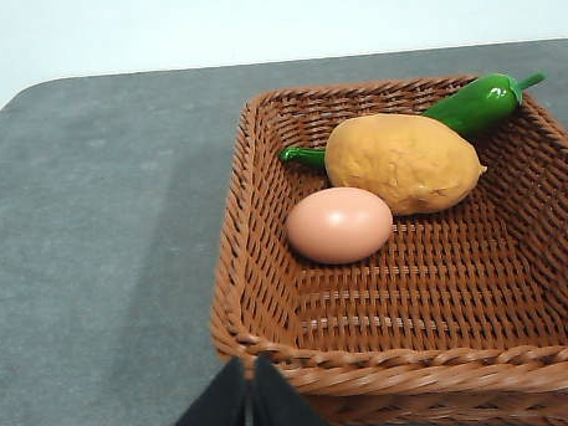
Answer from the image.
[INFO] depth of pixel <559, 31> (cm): 72.4
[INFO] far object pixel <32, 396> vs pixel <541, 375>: pixel <32, 396>
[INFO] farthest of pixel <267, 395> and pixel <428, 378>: pixel <428, 378>
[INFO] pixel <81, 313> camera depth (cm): 31.4
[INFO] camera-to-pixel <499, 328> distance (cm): 28.1
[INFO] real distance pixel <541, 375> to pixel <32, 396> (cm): 22.1
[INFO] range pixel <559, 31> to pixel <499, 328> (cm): 57.1
